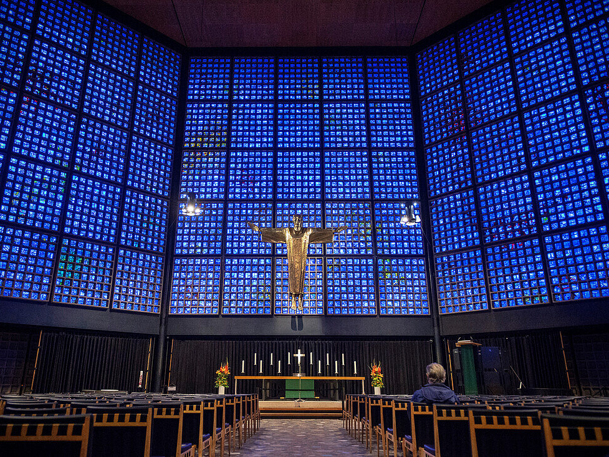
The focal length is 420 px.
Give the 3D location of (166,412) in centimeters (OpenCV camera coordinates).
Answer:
(-129, 172, 389)

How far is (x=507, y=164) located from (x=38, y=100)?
1695 centimetres

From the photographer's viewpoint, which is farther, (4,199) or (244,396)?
(4,199)

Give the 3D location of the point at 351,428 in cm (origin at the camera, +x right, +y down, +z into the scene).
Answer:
(102, 436, 912)

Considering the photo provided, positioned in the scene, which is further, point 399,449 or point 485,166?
point 485,166

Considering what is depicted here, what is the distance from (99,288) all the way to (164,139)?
264 inches

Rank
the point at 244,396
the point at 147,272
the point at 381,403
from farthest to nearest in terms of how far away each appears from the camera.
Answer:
the point at 147,272 > the point at 244,396 > the point at 381,403

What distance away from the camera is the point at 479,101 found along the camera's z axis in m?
16.8

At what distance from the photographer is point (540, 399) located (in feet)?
19.8

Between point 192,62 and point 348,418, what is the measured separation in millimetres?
16747

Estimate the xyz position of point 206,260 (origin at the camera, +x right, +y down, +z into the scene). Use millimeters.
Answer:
(-3935, 1277, 16748)

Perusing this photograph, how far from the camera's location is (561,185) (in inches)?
560

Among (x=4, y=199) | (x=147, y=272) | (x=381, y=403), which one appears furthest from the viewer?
(x=147, y=272)

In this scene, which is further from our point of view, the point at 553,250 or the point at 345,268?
the point at 345,268

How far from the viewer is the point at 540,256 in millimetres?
14221

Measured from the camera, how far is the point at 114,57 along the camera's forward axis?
16948 mm

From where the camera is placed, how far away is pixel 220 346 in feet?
53.1

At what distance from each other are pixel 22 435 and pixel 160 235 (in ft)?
48.5

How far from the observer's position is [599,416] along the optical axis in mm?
2619

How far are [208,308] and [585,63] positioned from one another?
635 inches

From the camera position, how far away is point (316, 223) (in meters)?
17.2

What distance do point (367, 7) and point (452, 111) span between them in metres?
5.79

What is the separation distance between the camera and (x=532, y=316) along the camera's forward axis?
46.1 feet
